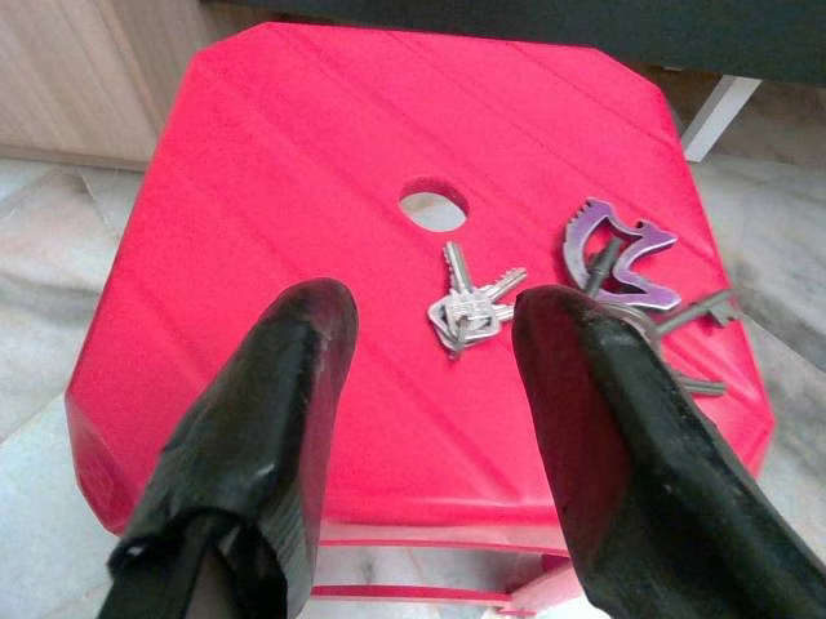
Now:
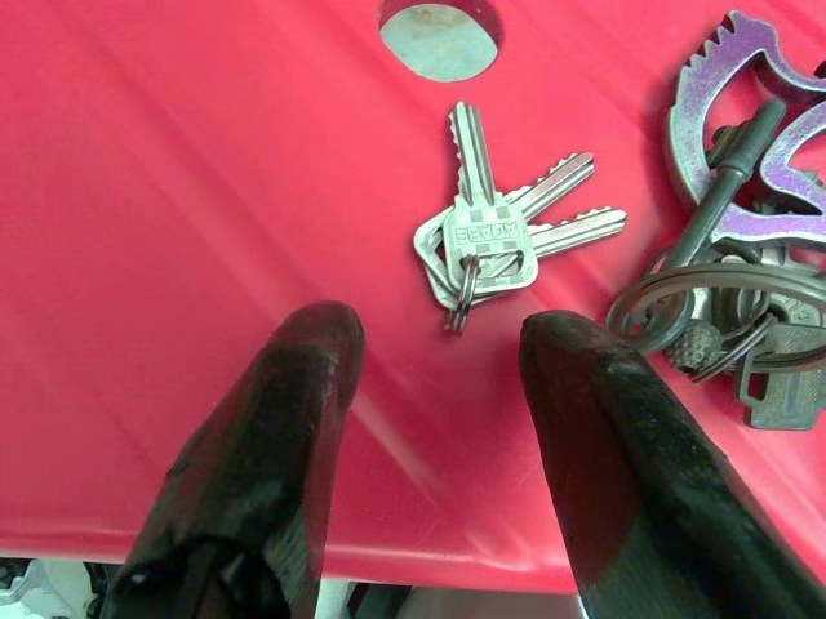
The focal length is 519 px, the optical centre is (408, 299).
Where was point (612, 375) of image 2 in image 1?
on the gripper
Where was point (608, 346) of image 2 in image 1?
on the gripper
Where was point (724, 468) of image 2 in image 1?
on the gripper
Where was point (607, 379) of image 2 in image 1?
on the gripper
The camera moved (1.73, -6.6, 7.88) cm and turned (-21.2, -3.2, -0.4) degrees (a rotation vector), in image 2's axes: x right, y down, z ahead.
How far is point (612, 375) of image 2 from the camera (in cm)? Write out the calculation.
Same point in image 1: it moves with the camera, so can't triangulate
Depth ~ 6.8 cm
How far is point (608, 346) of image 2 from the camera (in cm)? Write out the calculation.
Same point in image 1: it moves with the camera, so can't triangulate
Depth ~ 8.0 cm
